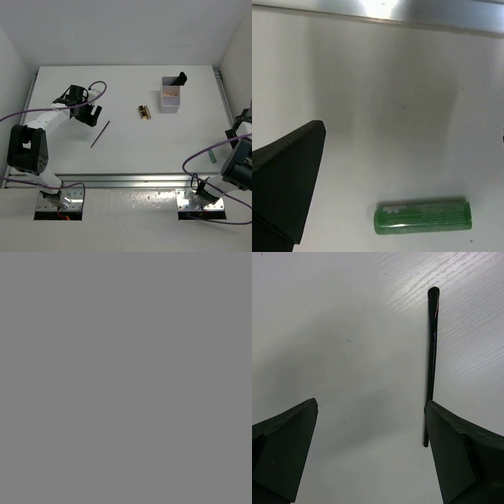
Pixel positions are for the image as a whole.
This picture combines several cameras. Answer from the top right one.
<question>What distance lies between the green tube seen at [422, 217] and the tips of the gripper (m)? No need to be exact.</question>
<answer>0.10 m</answer>
